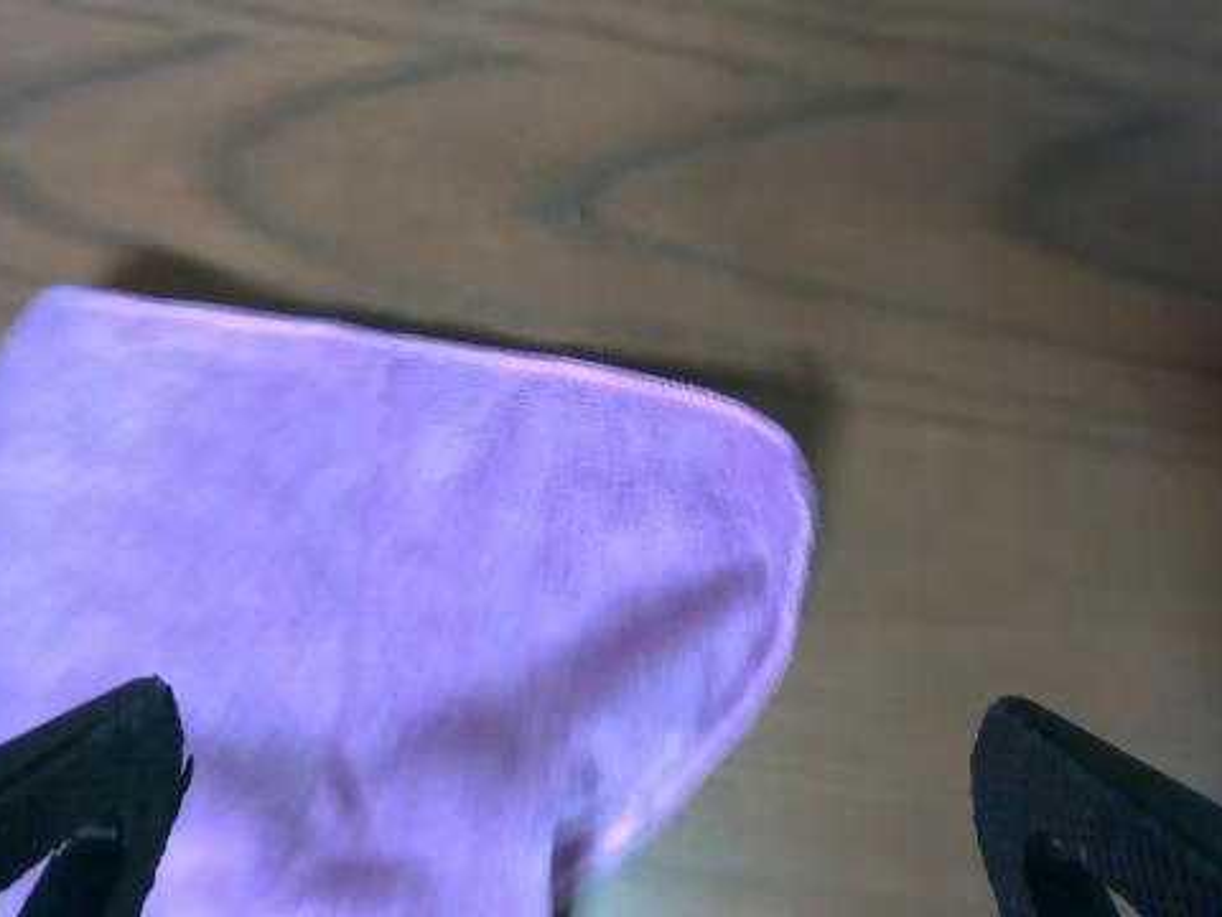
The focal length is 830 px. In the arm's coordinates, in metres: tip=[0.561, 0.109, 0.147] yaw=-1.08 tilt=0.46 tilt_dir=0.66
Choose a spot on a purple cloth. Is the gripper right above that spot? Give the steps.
Purple cloth: pixel (436, 548)
Where the gripper would land: (615, 590)
Gap right in the picture: about -0.054 m
Gap up in the picture: about 0.011 m
Picture right, in the arm's axes = (cos(yaw), sin(yaw)) = (cos(-1.08), sin(-1.08)) = (0.471, -0.882)
Picture up, in the arm's axes = (-sin(yaw), cos(yaw)) = (0.882, 0.471)
Move = gap right * picture right + gap up * picture up = -0.054 * (0.471, -0.882) + 0.011 * (0.882, 0.471) = (-0.016, 0.053) m
New position = tip + move = (0.561, 0.109) + (-0.016, 0.053) = (0.545, 0.162) m
Distance to move = sqrt((-0.016)^2 + 0.053^2) = 0.055 m
Lined up (within 0.02 m)? 0.055 >= 0.02, so no
